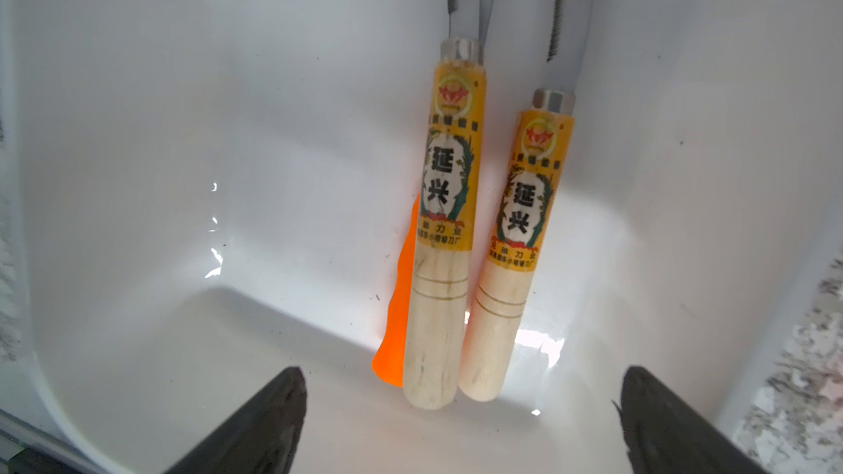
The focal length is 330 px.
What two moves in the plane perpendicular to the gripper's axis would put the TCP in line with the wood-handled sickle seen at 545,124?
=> Right by 3.6 cm, up by 5.4 cm.
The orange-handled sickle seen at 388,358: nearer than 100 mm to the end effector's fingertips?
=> Yes.
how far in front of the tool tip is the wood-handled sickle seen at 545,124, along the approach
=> Approximately 7.0 cm.
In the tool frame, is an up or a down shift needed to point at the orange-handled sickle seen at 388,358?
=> Down.
